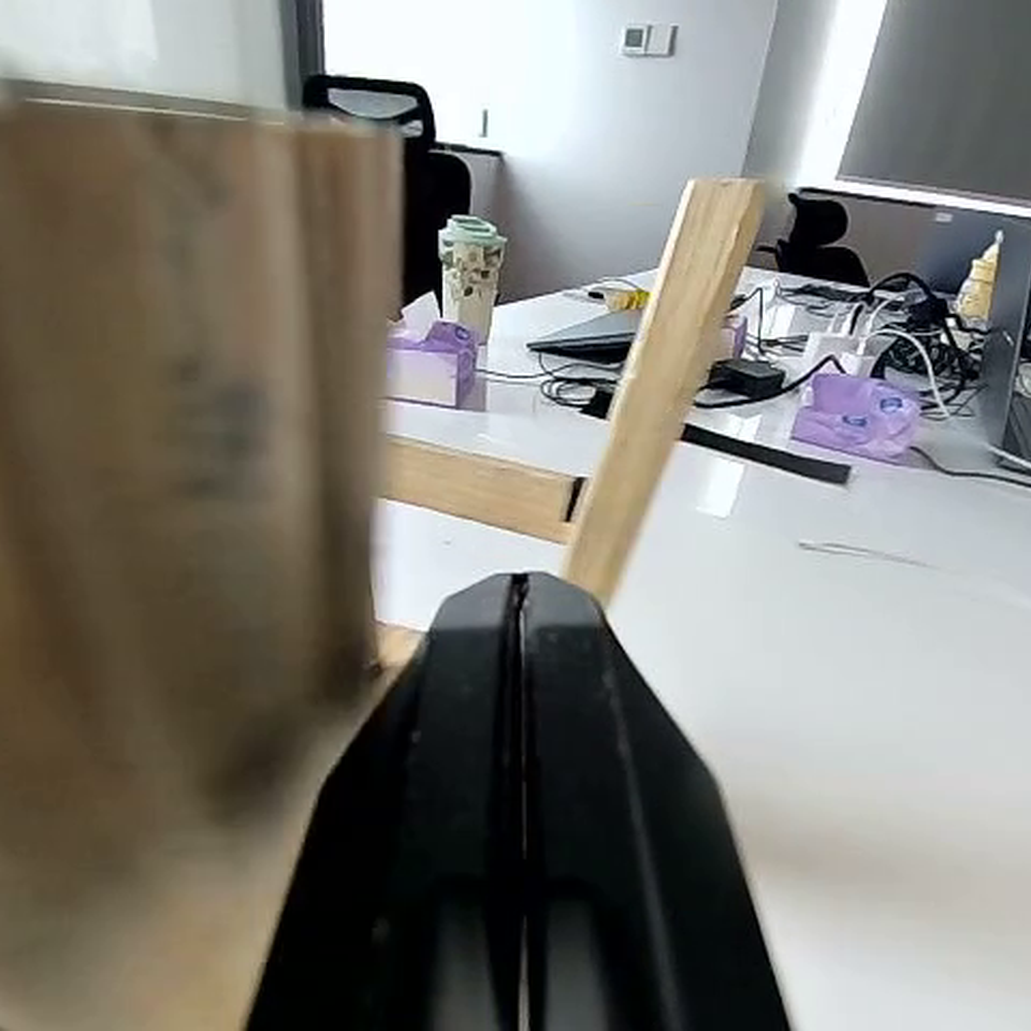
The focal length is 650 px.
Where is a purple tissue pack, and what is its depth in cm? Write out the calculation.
Location: (862, 417)
Endpoints: (849, 451), (867, 378)
Span in pixels = √((867 - 849)² + (451 - 378)²) = 75 px
Actual span ≈ 8.4 cm
Distance from the camera = focal length × actual span / span in pixels = 650 × 8.4 / 75 = 72.8 cm
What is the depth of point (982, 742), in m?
0.36
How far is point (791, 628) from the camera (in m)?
0.43
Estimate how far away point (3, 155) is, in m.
0.07
